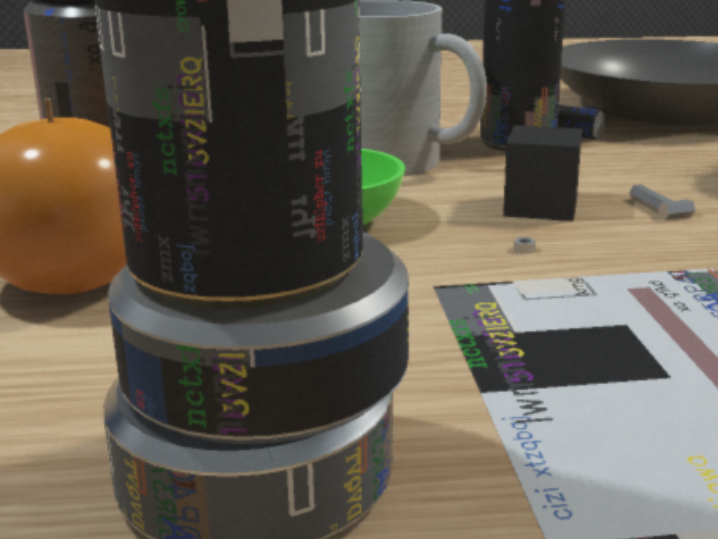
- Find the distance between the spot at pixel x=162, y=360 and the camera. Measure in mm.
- 236 millimetres
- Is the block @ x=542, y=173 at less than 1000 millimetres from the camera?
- yes
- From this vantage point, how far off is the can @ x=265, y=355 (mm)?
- 229 millimetres
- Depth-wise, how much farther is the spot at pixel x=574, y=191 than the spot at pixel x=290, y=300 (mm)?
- 246 millimetres
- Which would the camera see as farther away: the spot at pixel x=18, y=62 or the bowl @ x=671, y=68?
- the spot at pixel x=18, y=62
